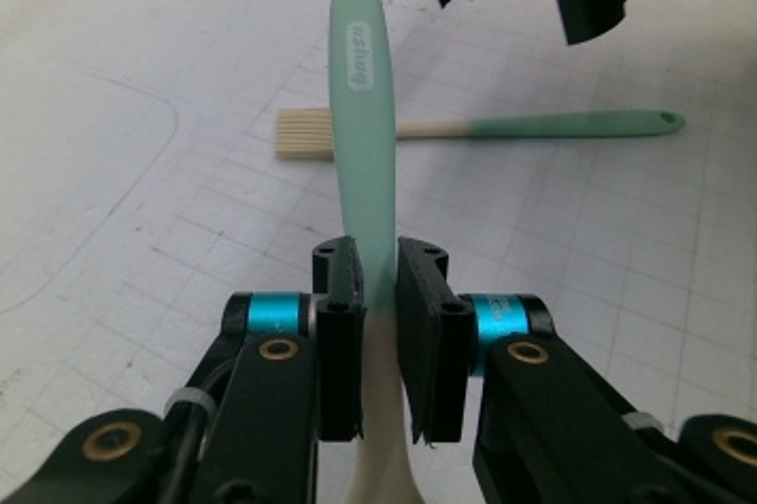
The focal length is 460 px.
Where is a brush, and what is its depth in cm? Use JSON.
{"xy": [305, 141], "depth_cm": 22.7}
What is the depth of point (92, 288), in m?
0.199
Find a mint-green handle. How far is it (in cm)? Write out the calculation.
Position in the image: (624, 122)
Opposite edges: (470, 124), (683, 124)
Apparent size = 683 - 470 = 213 px
Actual size: about 10.4 cm
Depth = focal length * actual size / apparent size = 460 * 10.4 / 213 = 22.5 cm
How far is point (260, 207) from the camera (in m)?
0.217
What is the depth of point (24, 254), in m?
0.210
